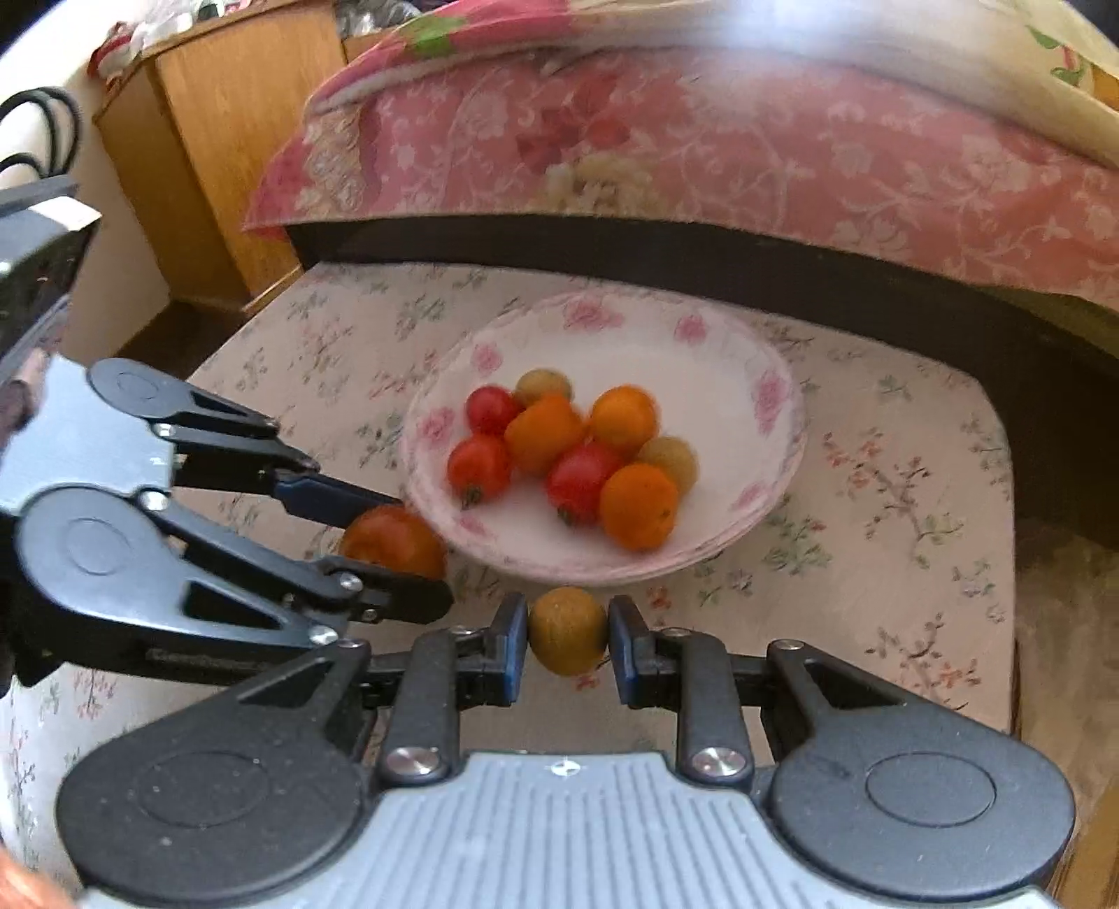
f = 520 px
the large red tomato at x=577, y=481 real-world length:
3 cm
required jaw opening for the large red tomato at x=577, y=481:
2 cm
the plate/the large red tomato at x=577, y=481 farther from lens:
The plate
